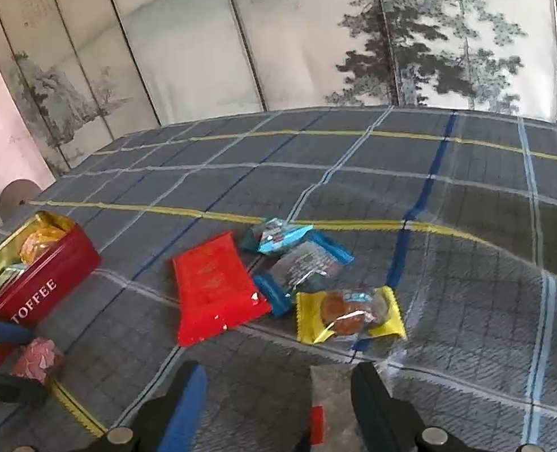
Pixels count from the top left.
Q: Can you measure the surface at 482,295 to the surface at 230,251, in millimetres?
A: Roughly 183 mm
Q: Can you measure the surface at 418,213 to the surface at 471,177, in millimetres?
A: Roughly 98 mm
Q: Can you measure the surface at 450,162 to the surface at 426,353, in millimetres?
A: Roughly 241 mm
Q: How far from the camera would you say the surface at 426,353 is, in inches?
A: Roughly 6.5 in
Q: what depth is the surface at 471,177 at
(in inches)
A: Roughly 11.9 in
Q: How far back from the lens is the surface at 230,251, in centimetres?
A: Roughly 26.8 cm
